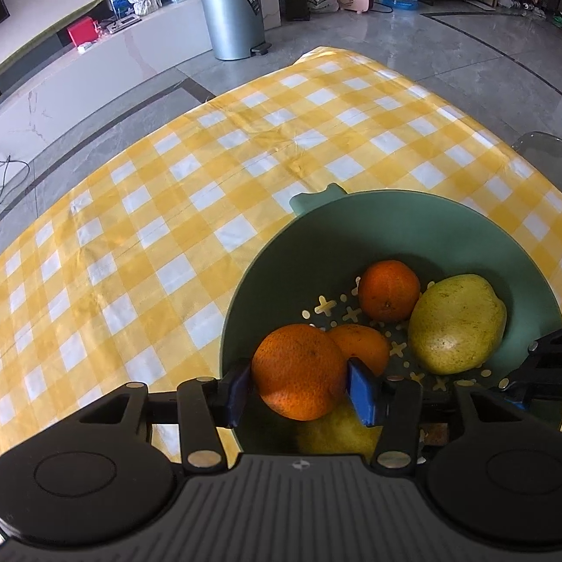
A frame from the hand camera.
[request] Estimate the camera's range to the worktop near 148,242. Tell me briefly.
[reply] 0.278 metres, roughly.
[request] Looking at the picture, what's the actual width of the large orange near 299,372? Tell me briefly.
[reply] Probably around 0.044 metres.
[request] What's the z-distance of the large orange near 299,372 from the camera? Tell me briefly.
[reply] 0.132 metres or so.
